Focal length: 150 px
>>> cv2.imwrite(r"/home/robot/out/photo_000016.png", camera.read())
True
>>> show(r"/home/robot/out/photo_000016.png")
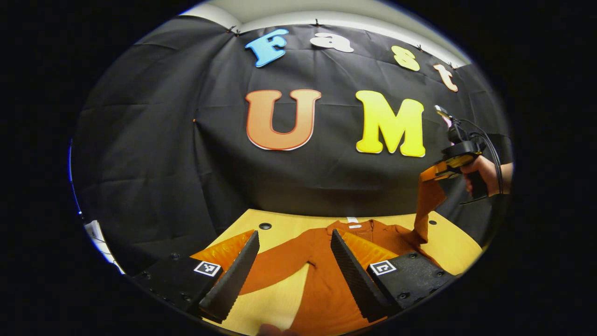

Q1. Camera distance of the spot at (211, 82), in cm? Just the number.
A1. 50.0

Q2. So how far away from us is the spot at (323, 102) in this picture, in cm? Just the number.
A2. 52.1

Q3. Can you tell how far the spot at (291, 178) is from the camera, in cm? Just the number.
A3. 59.0

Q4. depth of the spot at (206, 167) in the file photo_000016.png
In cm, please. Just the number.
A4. 61.4

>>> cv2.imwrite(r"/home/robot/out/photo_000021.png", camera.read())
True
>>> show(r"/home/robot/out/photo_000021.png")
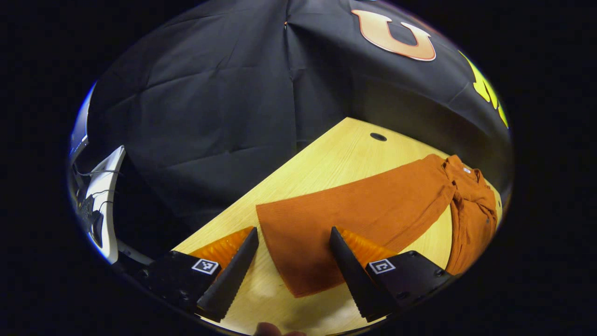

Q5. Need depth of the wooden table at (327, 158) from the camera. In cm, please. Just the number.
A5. 26.7

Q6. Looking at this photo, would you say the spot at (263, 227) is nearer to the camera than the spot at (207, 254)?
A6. No.

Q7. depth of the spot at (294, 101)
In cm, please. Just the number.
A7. 48.6

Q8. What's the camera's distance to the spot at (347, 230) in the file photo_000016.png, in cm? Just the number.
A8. 53.0

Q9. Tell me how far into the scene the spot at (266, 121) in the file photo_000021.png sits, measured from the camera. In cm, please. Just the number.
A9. 50.6

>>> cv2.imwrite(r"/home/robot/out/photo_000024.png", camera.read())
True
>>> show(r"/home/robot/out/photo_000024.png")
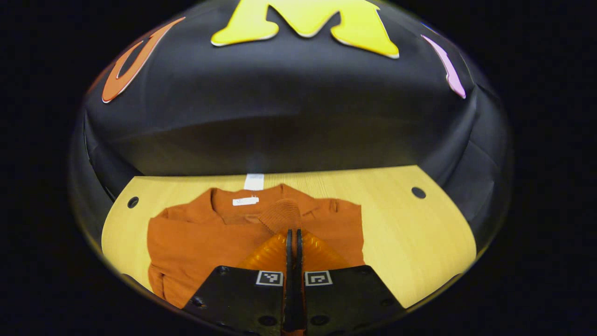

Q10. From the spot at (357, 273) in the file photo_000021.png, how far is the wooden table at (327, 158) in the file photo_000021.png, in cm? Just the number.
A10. 22.2

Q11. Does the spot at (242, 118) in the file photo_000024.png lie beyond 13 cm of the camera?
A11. Yes.

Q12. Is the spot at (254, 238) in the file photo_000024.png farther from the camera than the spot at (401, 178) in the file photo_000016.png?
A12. No.

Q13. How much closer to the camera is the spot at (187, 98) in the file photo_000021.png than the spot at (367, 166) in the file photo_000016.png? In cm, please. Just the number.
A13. 19.5

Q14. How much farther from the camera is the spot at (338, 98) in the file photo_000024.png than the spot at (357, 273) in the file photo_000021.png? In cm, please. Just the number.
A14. 15.3

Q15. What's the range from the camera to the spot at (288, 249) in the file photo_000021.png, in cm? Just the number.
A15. 13.6

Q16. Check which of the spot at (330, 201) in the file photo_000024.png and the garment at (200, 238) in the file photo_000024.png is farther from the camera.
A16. spot at (330, 201) in the file photo_000024.png

